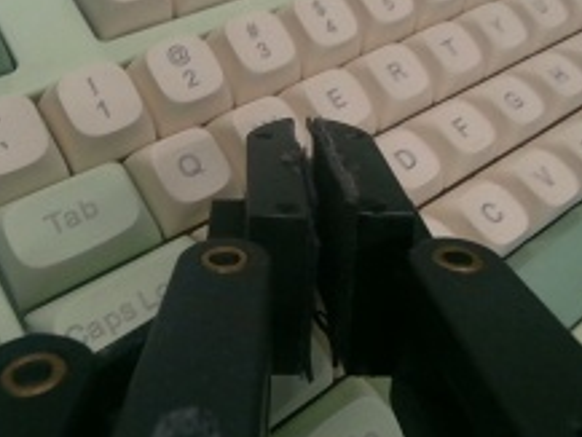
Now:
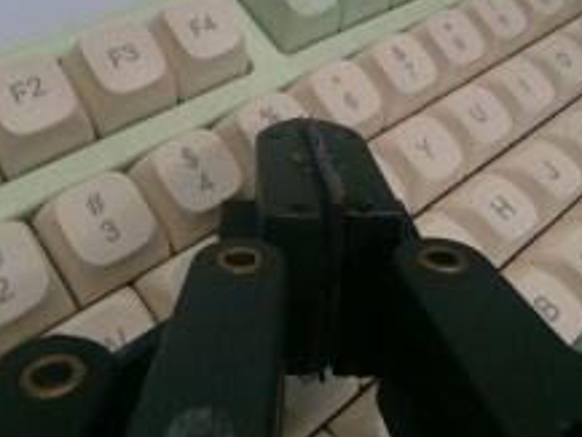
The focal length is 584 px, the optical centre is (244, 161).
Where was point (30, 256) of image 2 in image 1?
[209, 59]
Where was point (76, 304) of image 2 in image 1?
[235, 104]
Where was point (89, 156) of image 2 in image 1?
[238, 6]
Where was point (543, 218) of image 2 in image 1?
out of view
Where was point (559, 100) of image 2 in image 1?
out of view
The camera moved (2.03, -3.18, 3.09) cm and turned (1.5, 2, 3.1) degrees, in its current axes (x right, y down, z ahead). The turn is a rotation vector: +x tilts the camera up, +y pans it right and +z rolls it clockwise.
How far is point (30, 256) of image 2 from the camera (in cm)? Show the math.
Same point in image 1: (209, 59)
Lens distortion: small
Without the rotation = (209, 59) rotated by (-1.5, -2, -3.1) degrees = (184, 77)
Disparity in y = 77 - 256 = -179 px
Pixels from centre = 77 - 161 = -84 px
Depth = (focal length * move down - pixels from centre * move ahead) / disparity = (584 * (-3.18) - (-84) * 3.09) / (-179) = (-1857.12 - (-259.56)) / (-179) = -1597.56 / (-179) = 8.9 cm
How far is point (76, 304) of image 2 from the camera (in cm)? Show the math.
Same point in image 1: (235, 104)
Lens distortion: small
Without the rotation = (235, 104) rotated by (-1.5, -2, -3.1) degrees = (212, 120)
Disparity in y = 120 - 304 = -184 px
Pixels from centre = 120 - 161 = -41 px
Depth = (focal length * move down - pixels from centre * move ahead) / disparity = (584 * (-3.18) - (-41) * 3.09) / (-184) = (-1857.12 - (-126.69)) / (-184) = -1730.43 / (-184) = 9.4 cm
